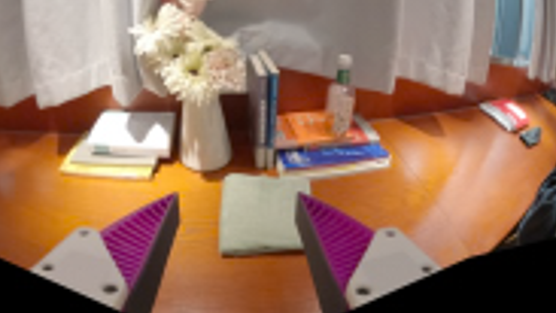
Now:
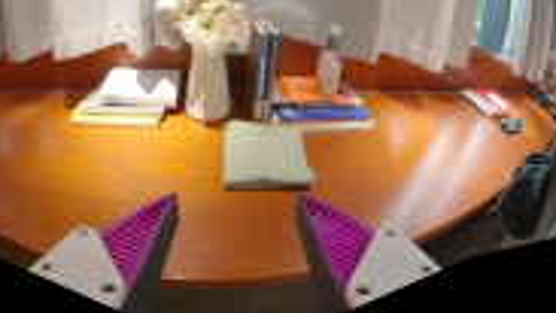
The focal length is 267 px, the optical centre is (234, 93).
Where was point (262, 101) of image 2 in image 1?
[265, 148]
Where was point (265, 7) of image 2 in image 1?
[264, 38]
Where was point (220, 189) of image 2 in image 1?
[216, 256]
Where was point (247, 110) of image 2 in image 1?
[250, 157]
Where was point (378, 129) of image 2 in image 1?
[395, 166]
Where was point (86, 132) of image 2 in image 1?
[77, 183]
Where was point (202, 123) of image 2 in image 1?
[198, 174]
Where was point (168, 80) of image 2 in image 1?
[161, 125]
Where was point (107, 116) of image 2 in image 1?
[98, 167]
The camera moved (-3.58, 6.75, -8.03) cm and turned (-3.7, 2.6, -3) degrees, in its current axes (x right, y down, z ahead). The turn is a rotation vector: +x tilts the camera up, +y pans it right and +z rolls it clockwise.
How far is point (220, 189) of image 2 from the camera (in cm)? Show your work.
Match in image 1: (216, 256)
Lens distortion: too large to triangulate
Depth by eye ≈ 49.6 cm
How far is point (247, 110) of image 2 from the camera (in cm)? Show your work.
Match in image 1: (250, 157)
Lens distortion: small
Corrected for the turn = (250, 157) rotated by (3.7, -2.6, 3) degrees = (235, 139)
Parallax in y = 139 - 110 = 29 px
Pixels from centre = 139 - 93 = 46 px
Depth = (focal length * move down - pixels from centre * move ahead) / parallax = (267 * 6.75 - 46 * (-8.03)) / 29 = (1802.25 - (-369.38)) / 29 = 2171.63 / 29 = 74.9 cm
